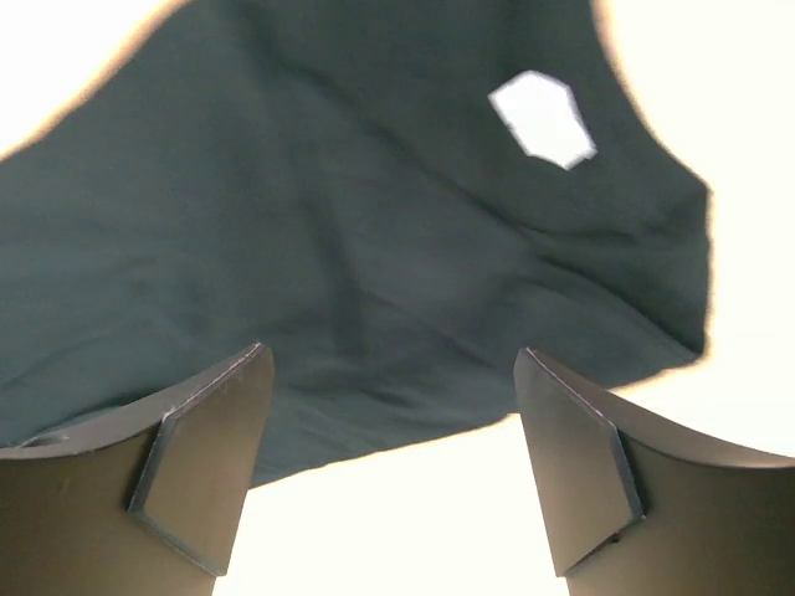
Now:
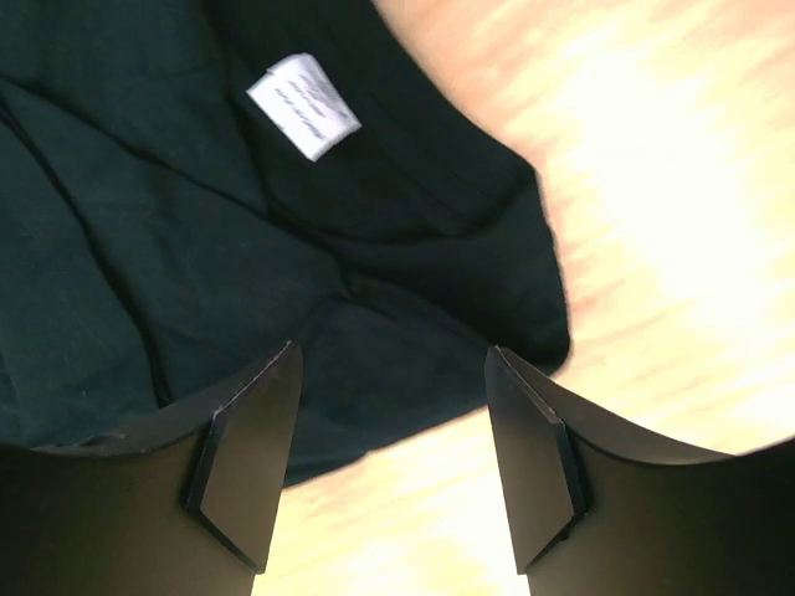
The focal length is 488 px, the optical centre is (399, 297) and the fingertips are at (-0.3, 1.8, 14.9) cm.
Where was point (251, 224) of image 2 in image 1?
[462, 207]
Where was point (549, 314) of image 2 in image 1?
[692, 312]
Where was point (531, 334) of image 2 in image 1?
[678, 326]
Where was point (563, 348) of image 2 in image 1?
[699, 341]
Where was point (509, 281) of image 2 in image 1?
[669, 278]
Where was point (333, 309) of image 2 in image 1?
[513, 286]
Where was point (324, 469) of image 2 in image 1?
[470, 426]
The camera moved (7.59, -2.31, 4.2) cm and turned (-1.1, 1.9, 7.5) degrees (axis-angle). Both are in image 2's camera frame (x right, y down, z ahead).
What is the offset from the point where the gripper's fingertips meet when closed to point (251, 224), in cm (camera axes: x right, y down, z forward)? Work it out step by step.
Same point in image 1: (462, 207)
Lens distortion: small
Without the rotation = (462, 207) rotated by (1.1, -1.9, -7.5) degrees = (433, 191)
Disparity in x = 433 - 251 = 182 px
Pixels from centre = 433 - 399 = 34 px
Depth = (focal length · move right - pixels from centre · move ahead) / disparity = (488 · 7.59 - 34 · 4.2) / 182 = (3703.92 - 142.8) / 182 = 3561.12 / 182 = 19.6 cm
Right of the camera = (x - centre x) · depth / focal length = (251 - 399) · 19.6 / 488 = -5.9 cm
Down from the camera = (y - centre y) · depth / focal length = (224 - 297) · 19.6 / 488 = -2.9 cm
Offset = (right, down, depth) - fingertips = (-5.9, -2.9, 19.6) - (-0.3, 1.8, 14.9) = (-5.6, -4.7, 4.7) cm
Between the fingers? no
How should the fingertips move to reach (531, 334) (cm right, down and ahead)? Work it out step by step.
Same point in image 1: (678, 326)
Lens distortion: small
Without the rotation = (678, 326) rotated by (1.1, -1.9, -7.5) degrees = (658, 281)
Disparity in x = 658 - 531 = 127 px
Pixels from centre = 658 - 399 = 259 px
Depth = (focal length · move right - pixels from centre · move ahead) / disparity = (488 · 7.59 - 259 · 4.2) / 127 = (3703.92 - 1087.8) / 127 = 2616.12 / 127 = 20.6 cm
Right of the camera = (x - centre x) · depth / focal length = (531 - 399) · 20.6 / 488 = 5.6 cm
Down from the camera = (y - centre y) · depth / focal length = (334 - 297) · 20.6 / 488 = 1.6 cm
Offset = (right, down, depth) - fingertips = (5.6, 1.6, 20.6) - (-0.3, 1.8, 14.9) = (5.9, -0.2, 5.7) cm
Between the fingers? no
